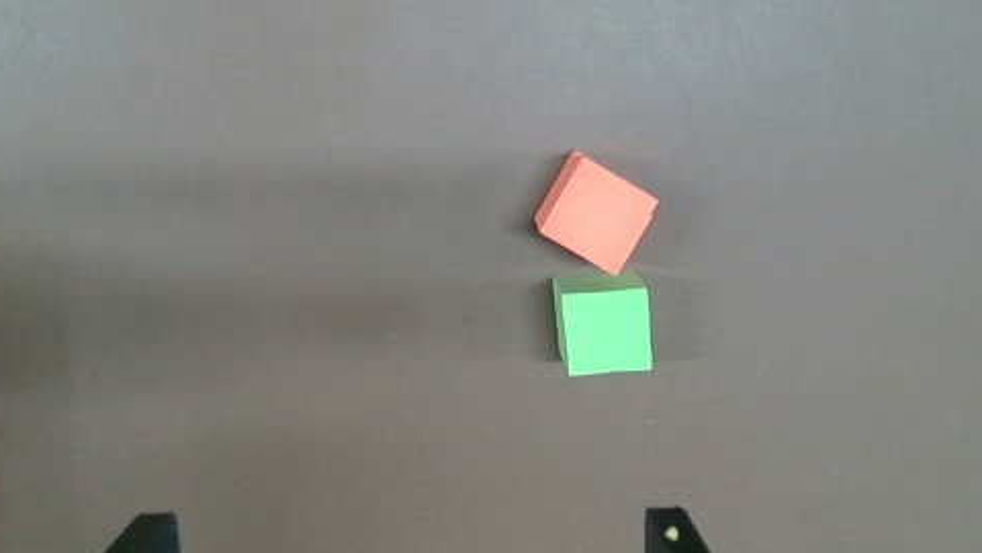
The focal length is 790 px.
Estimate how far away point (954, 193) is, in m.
0.57
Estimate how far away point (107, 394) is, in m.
0.63
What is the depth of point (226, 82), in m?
0.58
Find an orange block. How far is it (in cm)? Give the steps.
Location: (596, 214)
Endpoints: (552, 188), (638, 239)
Apparent span = √((638 - 552)² + (239 - 188)²) = 100 px
Physical span ≈ 6.7 cm
Depth = focal length × physical span / apparent span = 790 × 6.7 / 100 = 52.9 cm
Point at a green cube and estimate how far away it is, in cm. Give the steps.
Location: (600, 310)
Endpoints: (558, 326), (649, 319)
Apparent span = √((649 - 558)² + (326 - 319)²) = 91 px
Physical span ≈ 6.3 cm
Depth = focal length × physical span / apparent span = 790 × 6.3 / 91 = 54.7 cm
